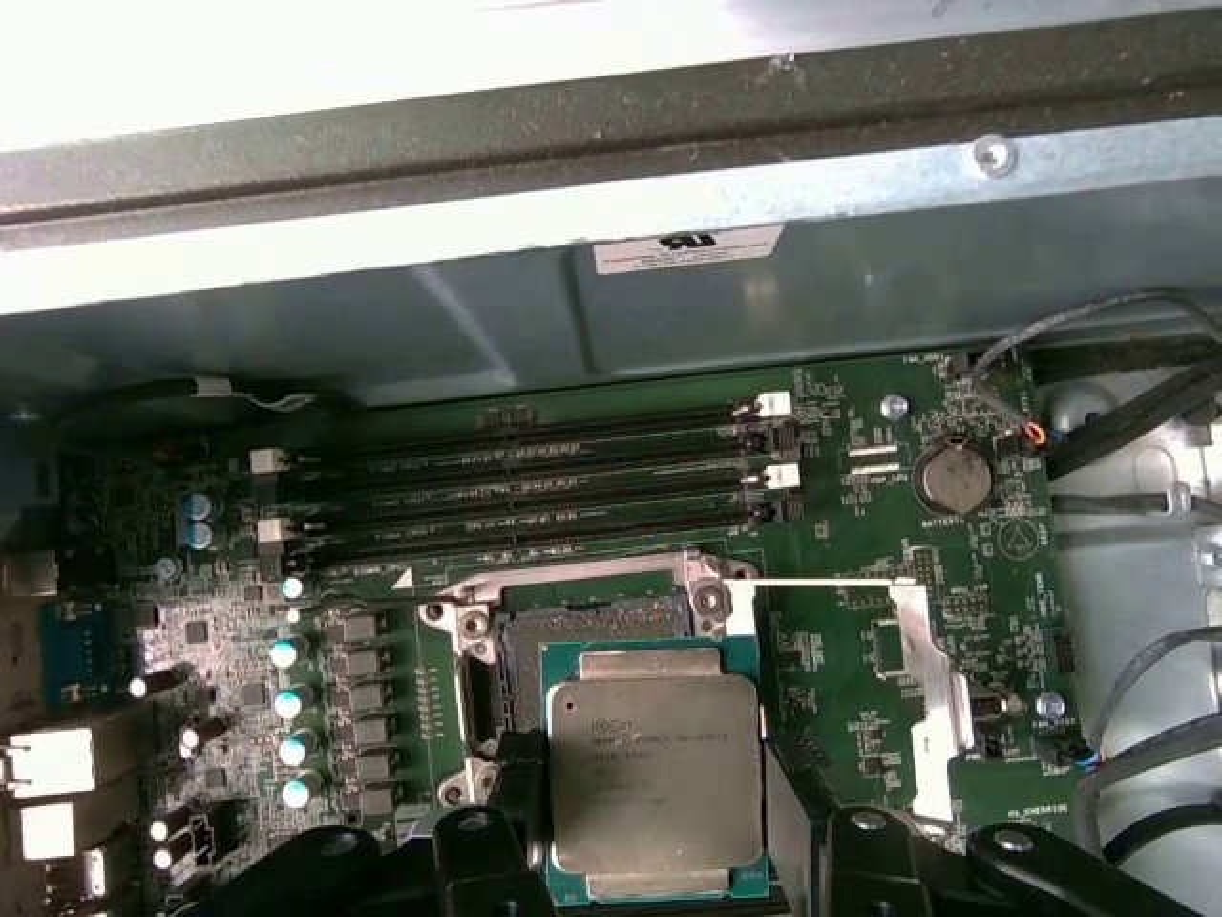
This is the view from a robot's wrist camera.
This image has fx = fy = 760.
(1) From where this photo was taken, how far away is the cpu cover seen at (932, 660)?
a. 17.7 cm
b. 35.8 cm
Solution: a
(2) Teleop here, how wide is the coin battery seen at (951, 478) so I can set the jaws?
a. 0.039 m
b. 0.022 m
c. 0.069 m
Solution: b
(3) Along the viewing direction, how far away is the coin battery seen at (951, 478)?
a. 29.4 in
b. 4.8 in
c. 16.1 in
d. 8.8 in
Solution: d
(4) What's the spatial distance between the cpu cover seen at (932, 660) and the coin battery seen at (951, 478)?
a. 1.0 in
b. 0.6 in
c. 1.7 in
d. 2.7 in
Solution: d
